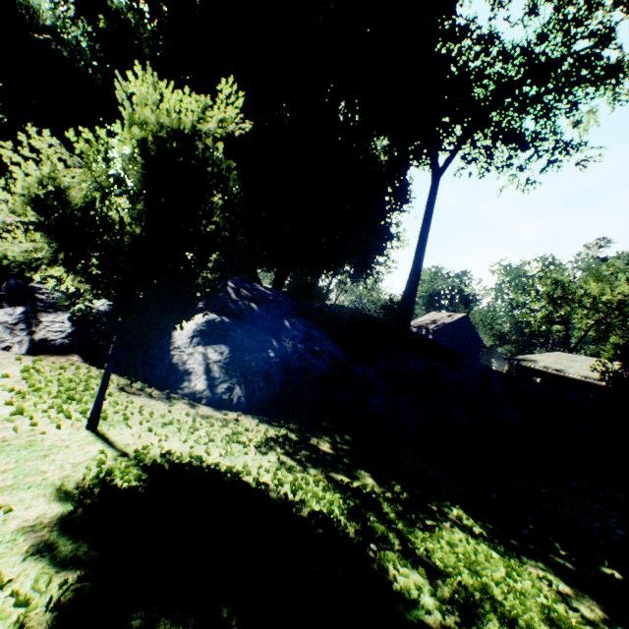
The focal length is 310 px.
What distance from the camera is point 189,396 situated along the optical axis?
687 centimetres

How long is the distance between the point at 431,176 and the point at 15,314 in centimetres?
1742

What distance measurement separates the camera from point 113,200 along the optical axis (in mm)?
4453

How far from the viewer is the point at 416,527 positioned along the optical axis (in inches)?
169

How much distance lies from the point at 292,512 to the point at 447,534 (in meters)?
2.20

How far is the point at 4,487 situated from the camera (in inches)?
123

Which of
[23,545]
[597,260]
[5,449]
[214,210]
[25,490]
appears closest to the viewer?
[23,545]

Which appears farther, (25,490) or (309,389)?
(309,389)

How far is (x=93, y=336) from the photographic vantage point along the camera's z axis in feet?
25.1

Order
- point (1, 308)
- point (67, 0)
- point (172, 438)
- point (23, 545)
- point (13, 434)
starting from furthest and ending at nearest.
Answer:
point (67, 0) → point (1, 308) → point (172, 438) → point (13, 434) → point (23, 545)

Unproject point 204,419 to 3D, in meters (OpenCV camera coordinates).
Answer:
(-2.11, 2.02, 6.06)

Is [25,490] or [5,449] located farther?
[5,449]

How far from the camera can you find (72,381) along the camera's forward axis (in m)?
6.05

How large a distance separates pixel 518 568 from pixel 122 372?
26.1 ft

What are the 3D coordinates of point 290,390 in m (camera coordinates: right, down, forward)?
(-0.63, 2.01, 8.29)

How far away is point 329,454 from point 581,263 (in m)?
95.8

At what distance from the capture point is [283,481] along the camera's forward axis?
4.56 metres

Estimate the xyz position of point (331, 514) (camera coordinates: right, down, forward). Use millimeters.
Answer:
(226, 2633, 4141)

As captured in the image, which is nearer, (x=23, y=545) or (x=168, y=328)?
(x=23, y=545)

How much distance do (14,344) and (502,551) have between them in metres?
9.78

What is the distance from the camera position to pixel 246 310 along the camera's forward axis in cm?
906

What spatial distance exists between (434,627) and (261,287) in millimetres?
9626

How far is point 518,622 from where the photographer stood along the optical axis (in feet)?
10.4
